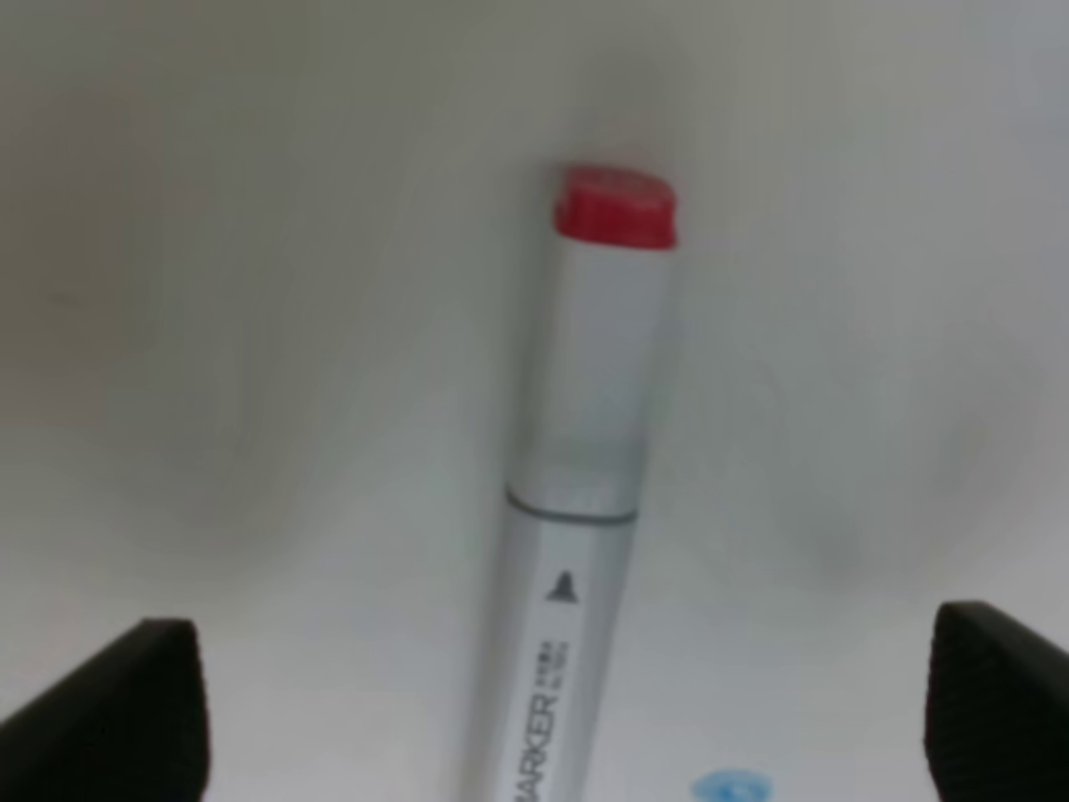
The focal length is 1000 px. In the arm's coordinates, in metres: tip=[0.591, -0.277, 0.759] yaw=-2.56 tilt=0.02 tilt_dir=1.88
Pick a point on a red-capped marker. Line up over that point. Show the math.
Red-capped marker: at (577, 503)
Going straight down, the gripper lands at: (569, 598)
Offset right in the picture ≈ 0.001 m
Offset up in the picture ≈ 0.014 m
Picture right, in the arm's axes = (cos(yaw), sin(yaw)) = (cos(-2.56), sin(-2.56)) = (-0.836, -0.549)
Picture up, in the arm's axes = (-sin(yaw), cos(yaw)) = (0.549, -0.836)
Move = offset right × picture right + offset up × picture up = 0.001 × (-0.836, -0.549) + 0.014 × (0.549, -0.836) = (0.007, -0.012) m
Target = tip + move = (0.591, -0.277) + (0.007, -0.012) = (0.598, -0.289) m
Distance to move = √(0.007² + (-0.012)²) = 0.014 m
Lined up before the move (within 0.02 m)? 0.014 < 0.02, so yes
